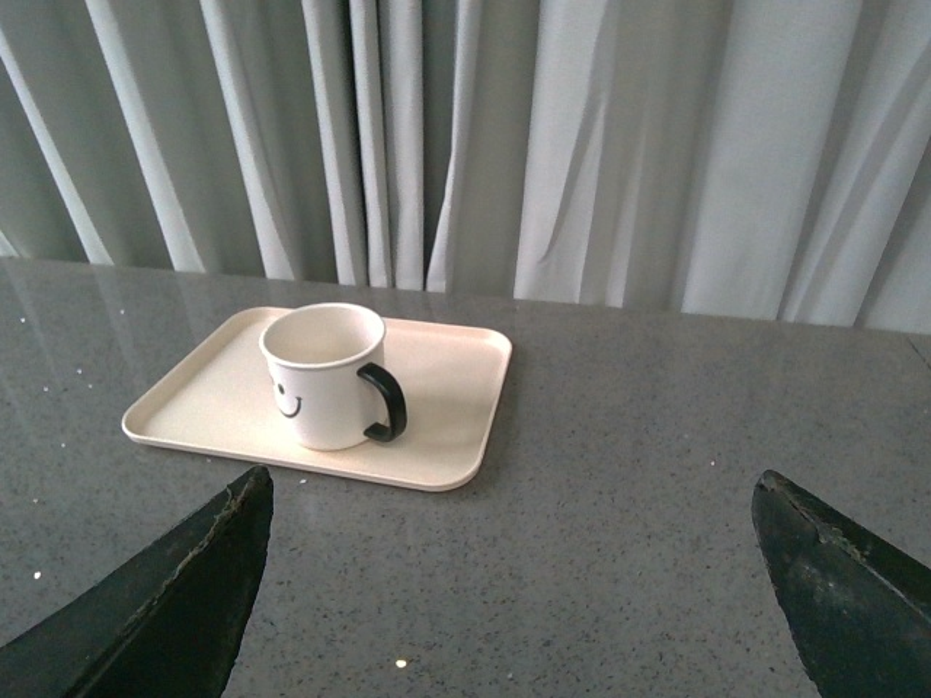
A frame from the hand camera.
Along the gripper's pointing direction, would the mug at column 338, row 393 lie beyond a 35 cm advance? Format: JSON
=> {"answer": false}
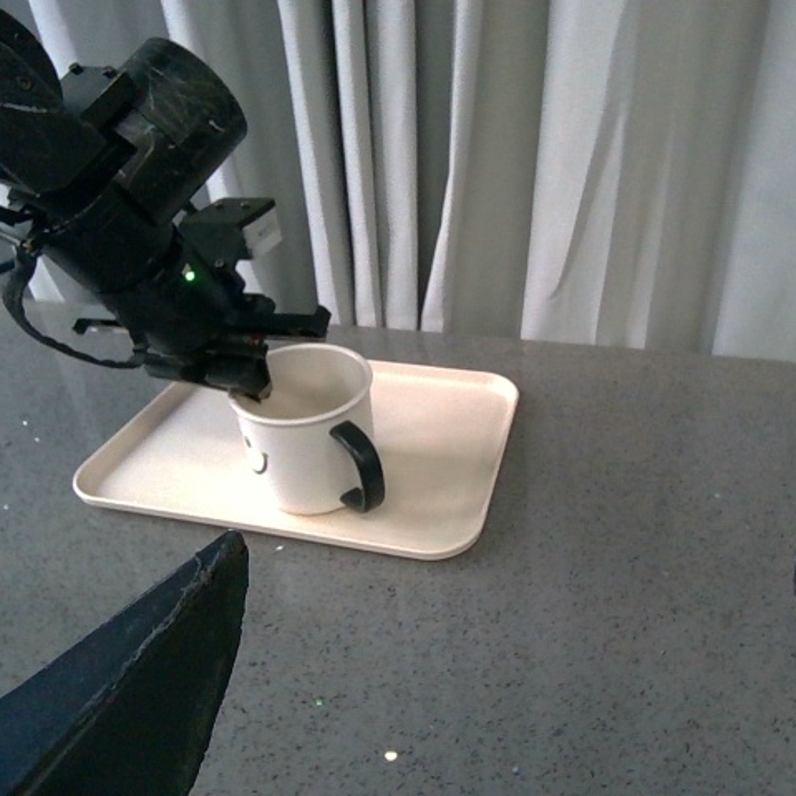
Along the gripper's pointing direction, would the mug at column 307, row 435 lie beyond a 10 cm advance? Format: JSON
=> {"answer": true}
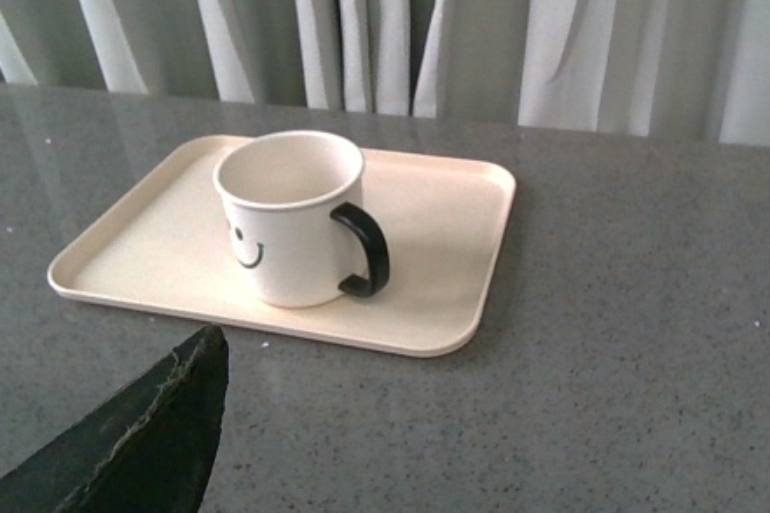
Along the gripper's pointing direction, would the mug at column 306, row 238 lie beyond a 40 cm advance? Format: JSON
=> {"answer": false}
